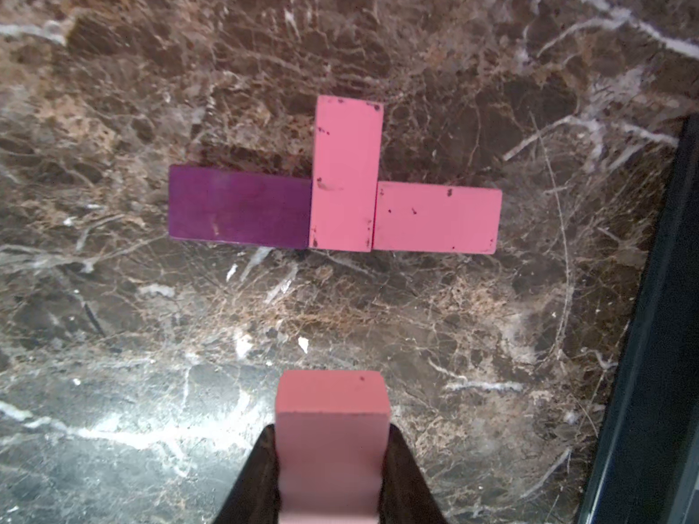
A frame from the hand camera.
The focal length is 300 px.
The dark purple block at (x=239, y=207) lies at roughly 12.6 centimetres from the camera.
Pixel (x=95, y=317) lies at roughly 13.2 centimetres from the camera.
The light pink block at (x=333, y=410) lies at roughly 7.5 centimetres from the camera.
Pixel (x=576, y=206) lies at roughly 17.5 centimetres from the camera.
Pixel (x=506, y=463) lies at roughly 18.8 centimetres from the camera.
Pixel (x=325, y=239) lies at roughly 13.5 centimetres from the camera.
